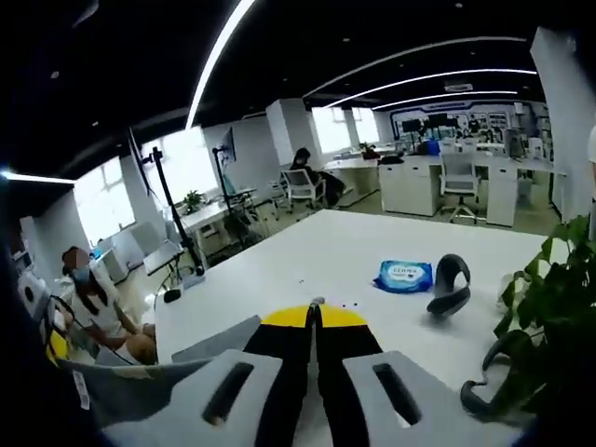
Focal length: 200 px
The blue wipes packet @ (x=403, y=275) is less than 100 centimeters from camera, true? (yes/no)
Yes.
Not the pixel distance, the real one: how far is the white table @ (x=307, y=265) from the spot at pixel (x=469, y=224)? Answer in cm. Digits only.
217.5
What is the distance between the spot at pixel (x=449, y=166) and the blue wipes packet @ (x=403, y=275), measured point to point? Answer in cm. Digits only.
217.5
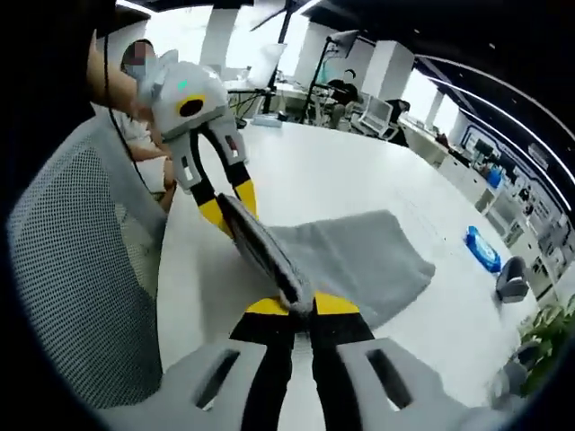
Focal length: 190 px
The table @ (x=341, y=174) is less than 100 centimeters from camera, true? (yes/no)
Yes.
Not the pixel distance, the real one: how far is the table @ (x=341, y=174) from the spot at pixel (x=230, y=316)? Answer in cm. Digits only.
41.9
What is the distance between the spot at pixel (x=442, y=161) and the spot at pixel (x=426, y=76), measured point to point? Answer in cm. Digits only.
373.5
